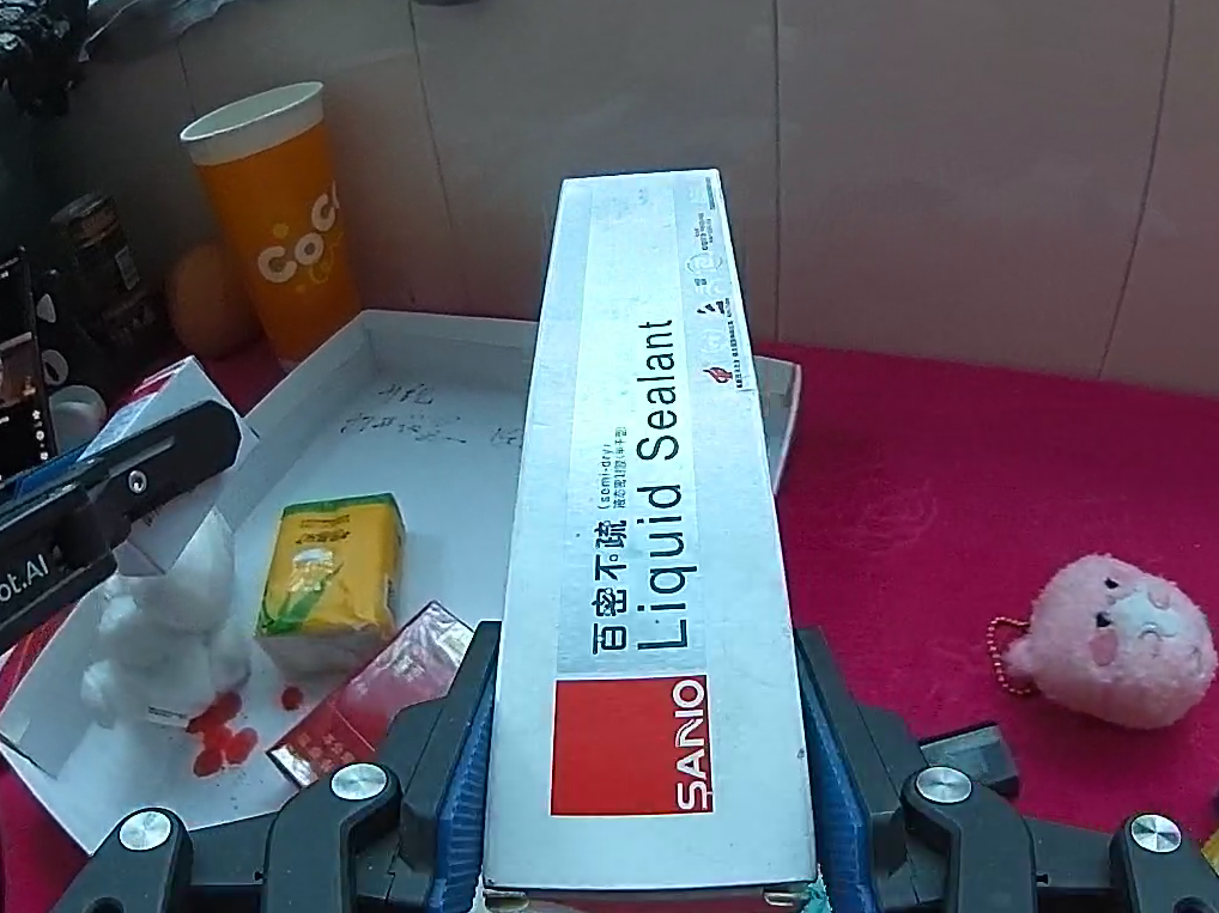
Input: Tell me if the long silver sealant box at <656, 552> would slide into a 0.7 inches opening without touching the sides. Yes or no?
Output: No.
Input: Let me know the depth of the long silver sealant box at <656, 552>. (Unit: inches)
Output: In this image, the depth of the long silver sealant box at <656, 552> is roughly 4 inches.
